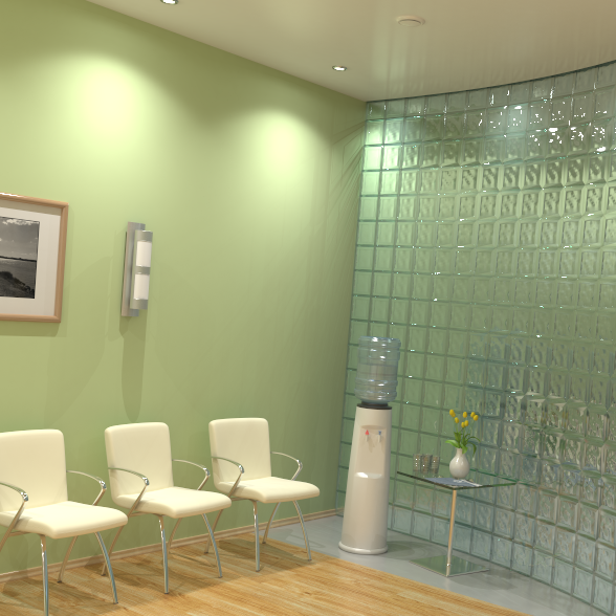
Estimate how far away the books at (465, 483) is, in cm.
609.3
